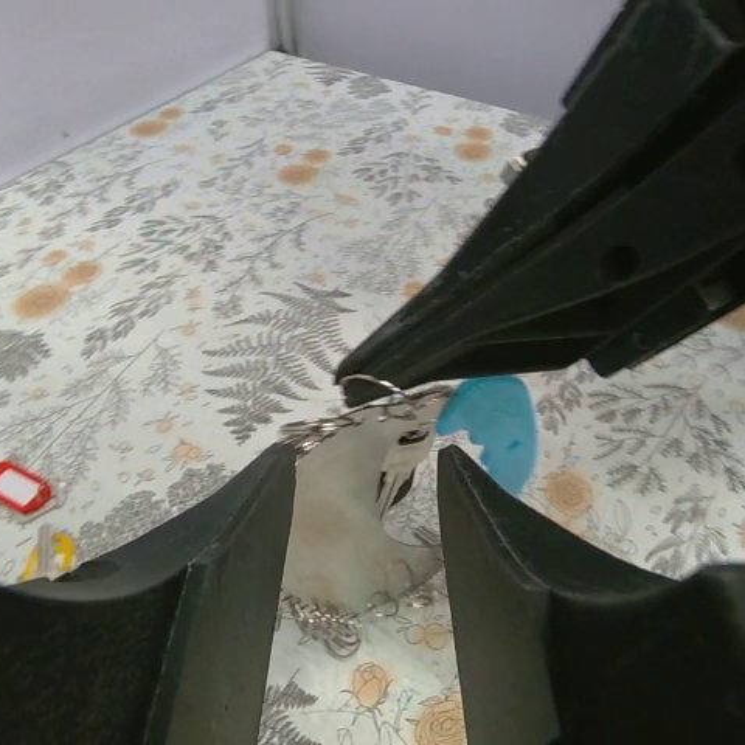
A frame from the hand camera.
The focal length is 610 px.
Going sideways, which direction moves the gripper away from the blue-tagged key: right or left?
Answer:
left
As the image shows it, is the blue-tagged key left or right of the red tag?
Answer:
right
The blue-tagged key is the target. Does the red tag need to go farther from the camera or closer to it to reach it? Answer with one word.
Answer:
closer
